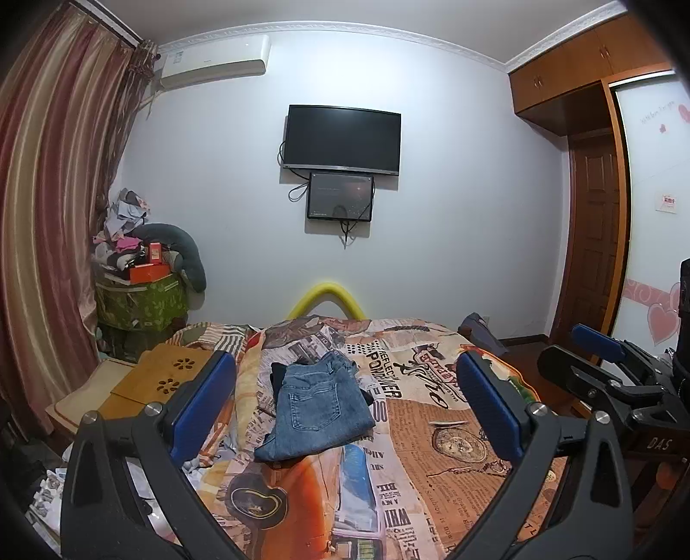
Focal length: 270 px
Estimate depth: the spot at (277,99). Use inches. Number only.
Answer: 57.7
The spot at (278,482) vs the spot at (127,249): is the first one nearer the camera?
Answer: yes
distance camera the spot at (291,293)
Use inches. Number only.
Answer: 69.0
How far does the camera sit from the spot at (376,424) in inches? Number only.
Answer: 19.2
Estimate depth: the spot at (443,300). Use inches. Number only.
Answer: 74.0
